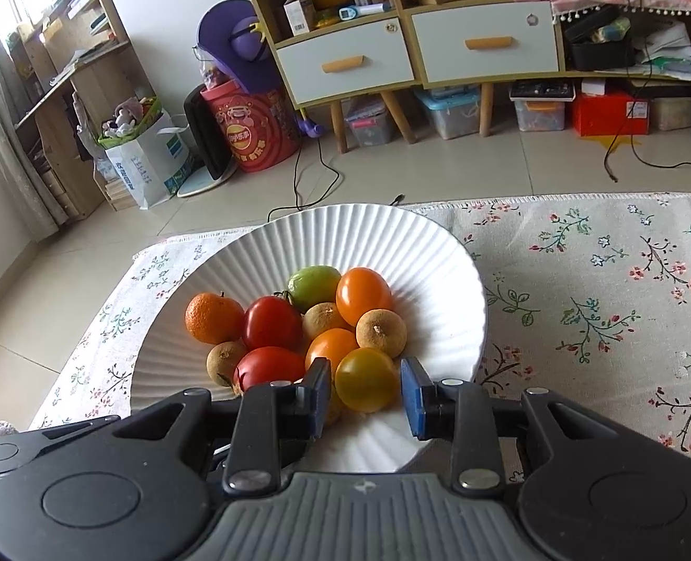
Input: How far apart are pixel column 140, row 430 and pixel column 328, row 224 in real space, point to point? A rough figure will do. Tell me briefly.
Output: Around 8 in, point to point.
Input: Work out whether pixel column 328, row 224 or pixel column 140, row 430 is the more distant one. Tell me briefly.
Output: pixel column 328, row 224
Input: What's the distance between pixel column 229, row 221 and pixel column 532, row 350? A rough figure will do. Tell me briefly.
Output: About 42 in apart.
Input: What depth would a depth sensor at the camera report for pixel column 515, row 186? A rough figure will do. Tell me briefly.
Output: Approximately 33 in.
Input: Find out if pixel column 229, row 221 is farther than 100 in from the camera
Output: No
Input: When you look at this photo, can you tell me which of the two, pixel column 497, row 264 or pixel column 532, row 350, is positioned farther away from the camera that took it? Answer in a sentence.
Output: I'd go with pixel column 497, row 264.
